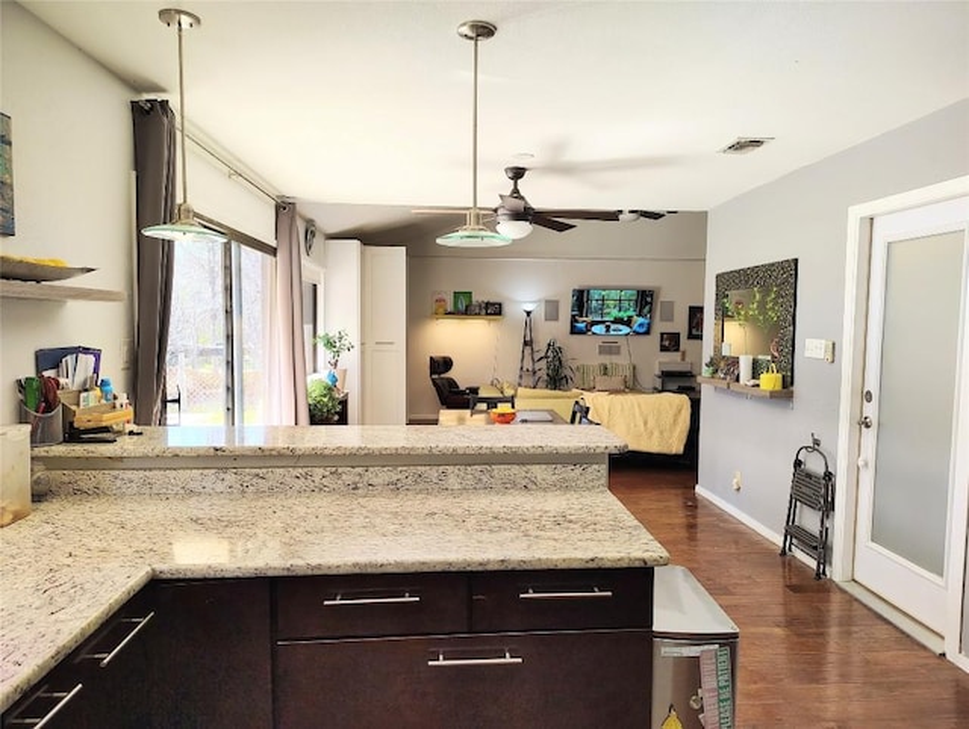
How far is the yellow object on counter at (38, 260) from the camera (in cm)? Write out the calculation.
Opposite edges: (0, 257), (67, 263)
True span ~ 19.1 cm
Apparent span = sqrt((67 - 0)**2 + (263 - 257)**2) = 67 px
Focal length ~ 600 px
Depth = focal length * true span / apparent span = 600 * 19.1 / 67 = 171.0 cm
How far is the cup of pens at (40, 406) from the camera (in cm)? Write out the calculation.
Opposite edges: (36, 375), (43, 445)
True span ~ 21.5 cm
Apparent span = sqrt((43 - 36)**2 + (445 - 375)**2) = 70 px
Depth = focal length * true span / apparent span = 600 * 21.5 / 70 = 184.3 cm
